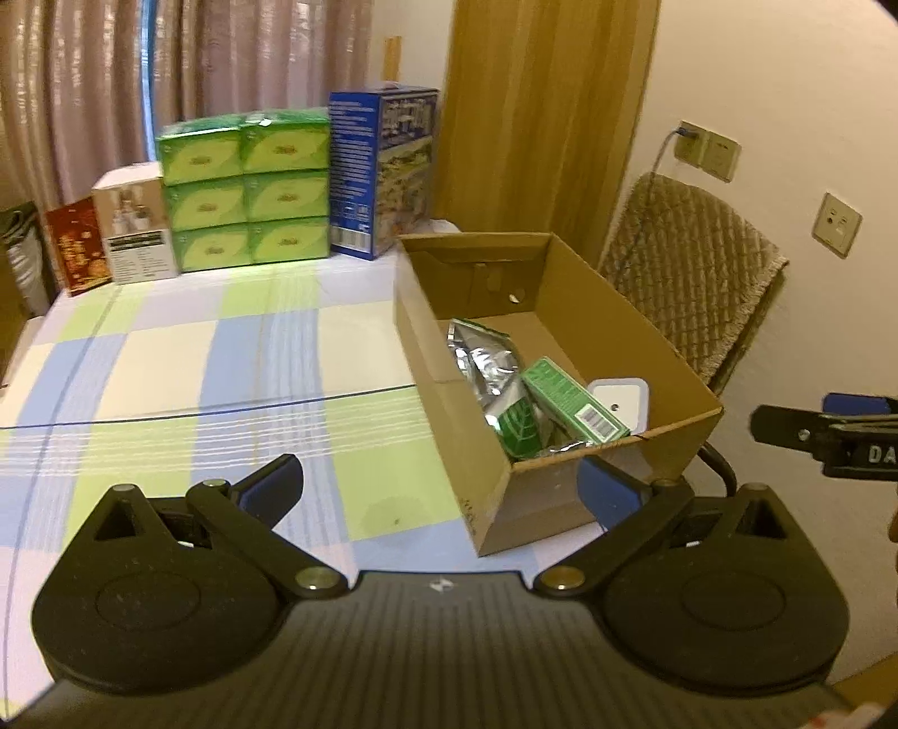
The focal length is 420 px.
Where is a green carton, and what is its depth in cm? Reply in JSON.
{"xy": [573, 398], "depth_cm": 33.7}
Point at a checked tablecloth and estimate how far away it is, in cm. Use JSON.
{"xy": [225, 359], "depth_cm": 46.3}
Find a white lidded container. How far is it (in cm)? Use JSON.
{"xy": [618, 398], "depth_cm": 37.1}
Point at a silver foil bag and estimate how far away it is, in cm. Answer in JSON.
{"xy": [483, 359], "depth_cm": 39.6}
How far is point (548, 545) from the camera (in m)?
0.328
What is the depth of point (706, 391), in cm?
31.1
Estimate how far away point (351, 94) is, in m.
0.510
